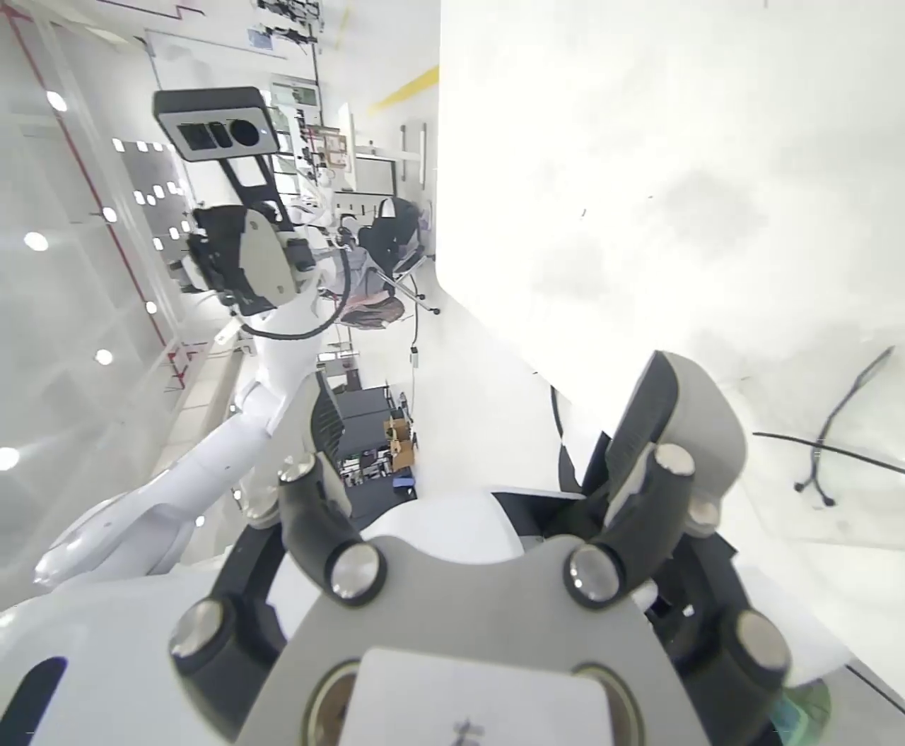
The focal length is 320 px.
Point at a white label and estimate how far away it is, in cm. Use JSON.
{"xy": [406, 698], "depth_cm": 4.3}
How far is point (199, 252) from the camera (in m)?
0.175
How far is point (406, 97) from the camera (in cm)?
273.0
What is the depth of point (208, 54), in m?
5.035
